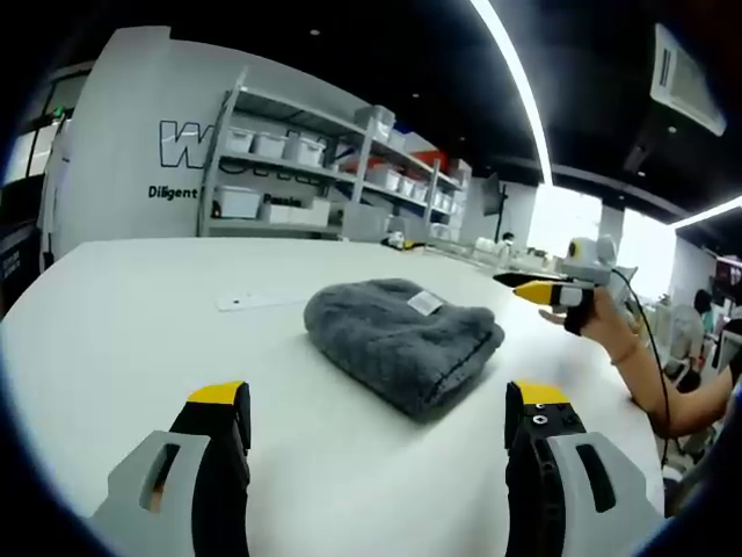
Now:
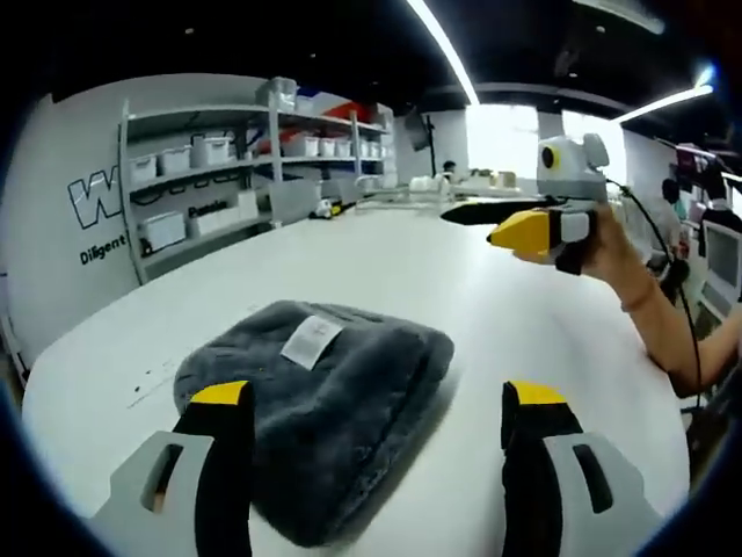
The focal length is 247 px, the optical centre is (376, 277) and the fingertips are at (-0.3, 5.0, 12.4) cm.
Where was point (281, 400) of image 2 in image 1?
[405, 324]
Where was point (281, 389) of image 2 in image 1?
[406, 319]
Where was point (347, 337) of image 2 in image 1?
[446, 308]
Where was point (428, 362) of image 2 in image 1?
[491, 335]
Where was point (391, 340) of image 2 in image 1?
[478, 311]
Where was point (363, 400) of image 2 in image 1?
[459, 335]
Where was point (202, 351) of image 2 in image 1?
[344, 285]
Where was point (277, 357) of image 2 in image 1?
[403, 304]
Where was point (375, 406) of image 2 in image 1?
[464, 340]
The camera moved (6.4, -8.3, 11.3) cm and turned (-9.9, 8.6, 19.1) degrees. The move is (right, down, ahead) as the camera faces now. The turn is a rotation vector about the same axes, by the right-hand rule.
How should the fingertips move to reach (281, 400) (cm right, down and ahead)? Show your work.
Same point in image 1: (405, 324)
Lens distortion: too large to triangulate
Depth by eye ~ 13.8 cm
Right of the camera ~ -6.2 cm
Down from the camera ~ 8.1 cm
Offset = (right, down, depth) - fingertips = (-6.2, 8.1, 13.8) - (-0.3, 5.0, 12.4) = (-5.9, 3.1, 1.4) cm
Would closing now pinch that exact spot? no
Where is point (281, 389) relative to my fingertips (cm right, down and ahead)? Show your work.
Same point in image 1: (406, 319)
Lens distortion: too large to triangulate
Depth by eye ~ 14.5 cm
Right of the camera ~ -6.4 cm
Down from the camera ~ 7.5 cm
Offset = (right, down, depth) - fingertips = (-6.4, 7.5, 14.5) - (-0.3, 5.0, 12.4) = (-6.1, 2.5, 2.1) cm
Would closing now pinch that exact spot? no
